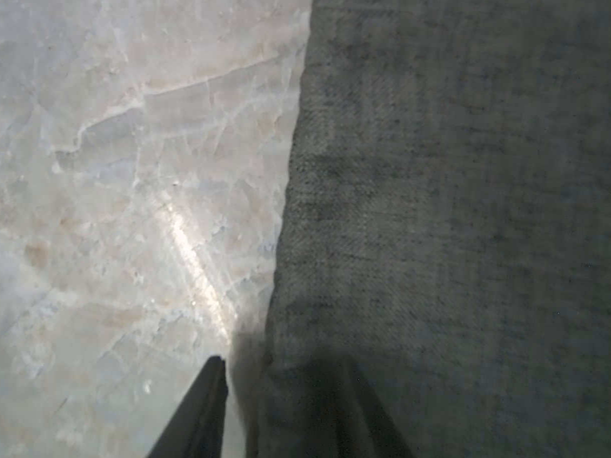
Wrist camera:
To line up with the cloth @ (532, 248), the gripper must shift right.
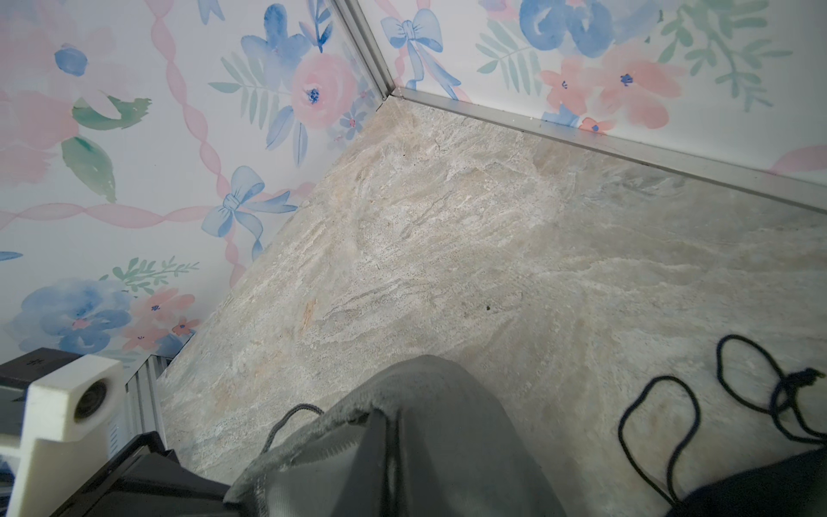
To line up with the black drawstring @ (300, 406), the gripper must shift left.
